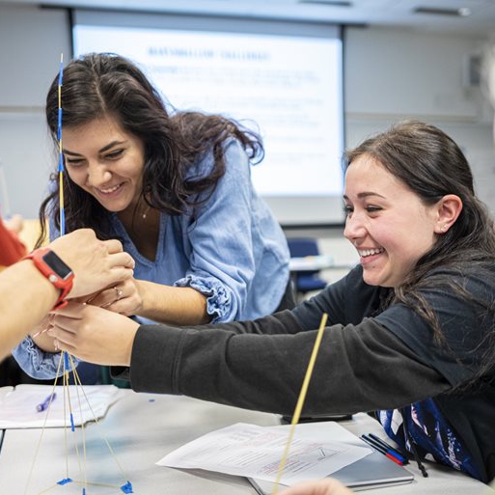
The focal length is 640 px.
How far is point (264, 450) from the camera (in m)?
1.19
